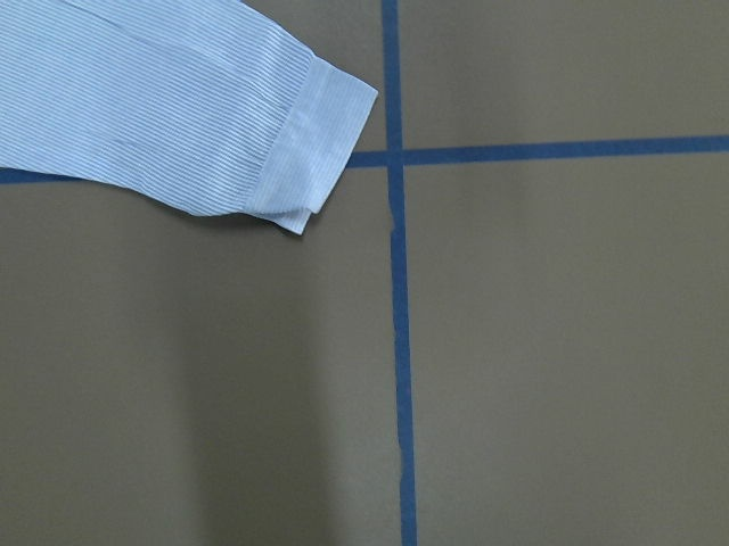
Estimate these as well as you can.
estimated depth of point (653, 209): 12.9 inches.
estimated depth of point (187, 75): 12.9 inches.
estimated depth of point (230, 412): 13.3 inches.
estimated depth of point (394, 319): 13.1 inches.
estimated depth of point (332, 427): 13.2 inches.
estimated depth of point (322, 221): 13.0 inches.
